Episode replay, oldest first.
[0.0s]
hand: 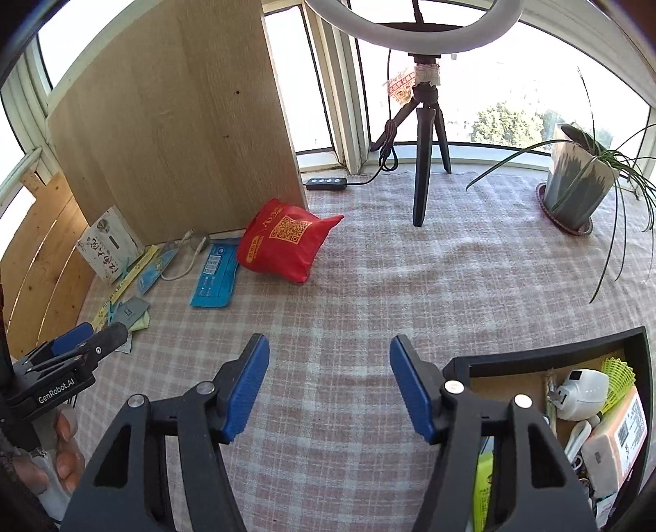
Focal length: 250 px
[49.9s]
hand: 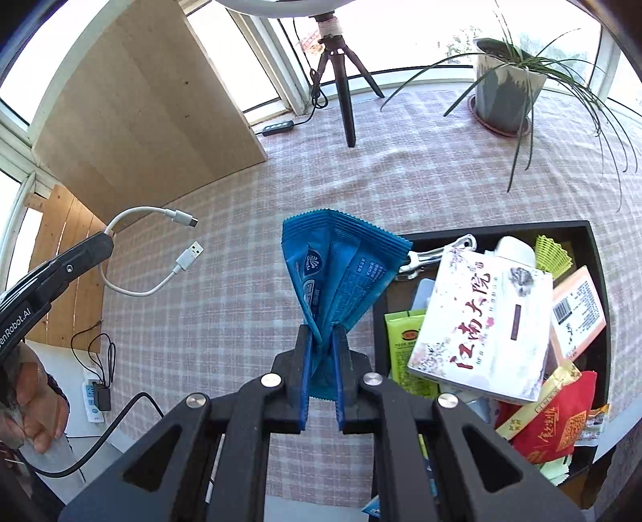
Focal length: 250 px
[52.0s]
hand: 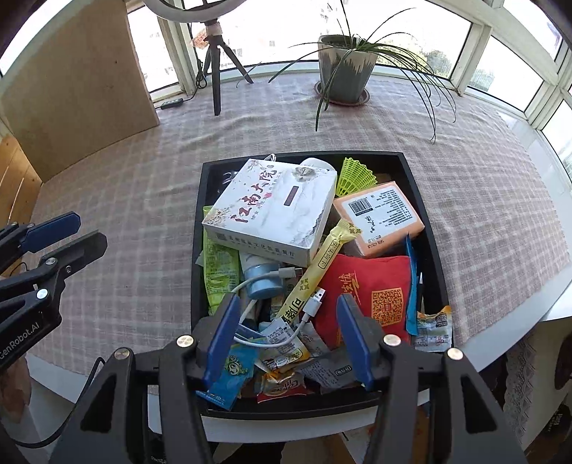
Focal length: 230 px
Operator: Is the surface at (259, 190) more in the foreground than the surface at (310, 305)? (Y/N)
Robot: N
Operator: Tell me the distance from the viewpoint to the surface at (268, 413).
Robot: I'd say 0.190 m.
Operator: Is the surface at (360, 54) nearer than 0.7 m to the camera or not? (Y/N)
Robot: Y
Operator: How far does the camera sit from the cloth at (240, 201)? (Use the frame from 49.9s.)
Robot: Depth: 0.406 m.
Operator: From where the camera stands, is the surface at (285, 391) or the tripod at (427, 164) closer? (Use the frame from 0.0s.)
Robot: Going with the surface at (285, 391).
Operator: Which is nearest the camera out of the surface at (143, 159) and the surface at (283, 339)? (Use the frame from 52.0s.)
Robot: The surface at (283, 339) is closer.
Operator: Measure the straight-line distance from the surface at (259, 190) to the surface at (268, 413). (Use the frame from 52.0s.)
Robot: Roughly 0.253 m.
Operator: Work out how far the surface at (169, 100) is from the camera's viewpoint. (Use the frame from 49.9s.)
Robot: Its depth is about 0.280 m.
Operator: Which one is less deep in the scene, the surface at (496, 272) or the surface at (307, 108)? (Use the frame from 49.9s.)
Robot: The surface at (496, 272) is closer.
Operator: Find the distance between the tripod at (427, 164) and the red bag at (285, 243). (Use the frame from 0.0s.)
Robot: Just about 0.202 m.
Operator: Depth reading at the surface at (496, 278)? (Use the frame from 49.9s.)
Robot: 0.179 m or so.
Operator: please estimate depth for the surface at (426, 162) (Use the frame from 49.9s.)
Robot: Close to 0.323 m.
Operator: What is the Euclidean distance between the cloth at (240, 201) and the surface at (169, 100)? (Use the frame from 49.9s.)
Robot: ~0.231 m
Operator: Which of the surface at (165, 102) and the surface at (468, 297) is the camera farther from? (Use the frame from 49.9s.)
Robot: The surface at (165, 102) is more distant.
